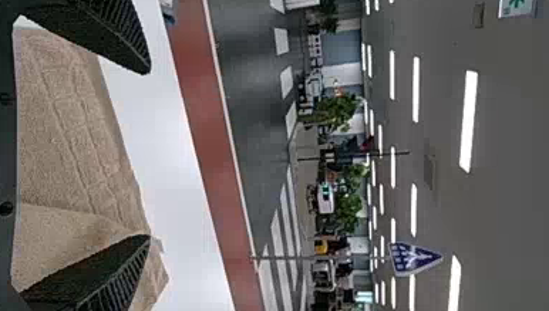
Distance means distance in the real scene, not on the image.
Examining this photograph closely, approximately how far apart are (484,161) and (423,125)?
247.7cm

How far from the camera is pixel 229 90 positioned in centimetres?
340.7

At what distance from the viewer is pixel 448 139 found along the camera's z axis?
15.042ft

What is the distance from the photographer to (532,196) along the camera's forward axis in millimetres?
2656

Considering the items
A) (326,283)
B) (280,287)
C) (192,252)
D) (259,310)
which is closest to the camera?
(192,252)

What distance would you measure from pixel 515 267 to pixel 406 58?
5.058 metres

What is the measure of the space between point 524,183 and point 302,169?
566.5 centimetres

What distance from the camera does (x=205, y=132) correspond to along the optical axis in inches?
114.62

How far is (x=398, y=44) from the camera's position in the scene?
24.088 feet

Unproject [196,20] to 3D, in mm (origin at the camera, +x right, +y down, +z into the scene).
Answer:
(-679, -1183, 2674)

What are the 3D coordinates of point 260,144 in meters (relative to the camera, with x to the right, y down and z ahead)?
(-0.202, -0.169, 4.573)

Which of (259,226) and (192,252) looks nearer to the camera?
(192,252)

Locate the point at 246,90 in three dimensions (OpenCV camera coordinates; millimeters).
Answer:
(-367, -861, 4049)

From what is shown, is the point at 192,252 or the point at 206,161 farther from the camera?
the point at 206,161

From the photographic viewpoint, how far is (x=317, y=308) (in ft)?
28.438

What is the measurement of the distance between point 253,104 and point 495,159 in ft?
9.665

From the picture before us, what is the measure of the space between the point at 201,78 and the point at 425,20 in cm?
441.2

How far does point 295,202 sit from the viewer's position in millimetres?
6874

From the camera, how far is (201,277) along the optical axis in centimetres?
55.5

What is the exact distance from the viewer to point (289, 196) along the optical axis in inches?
249.47

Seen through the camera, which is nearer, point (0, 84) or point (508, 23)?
point (0, 84)

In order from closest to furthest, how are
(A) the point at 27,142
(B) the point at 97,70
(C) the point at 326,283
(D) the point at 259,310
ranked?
(A) the point at 27,142
(B) the point at 97,70
(D) the point at 259,310
(C) the point at 326,283

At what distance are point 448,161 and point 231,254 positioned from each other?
139.18 inches
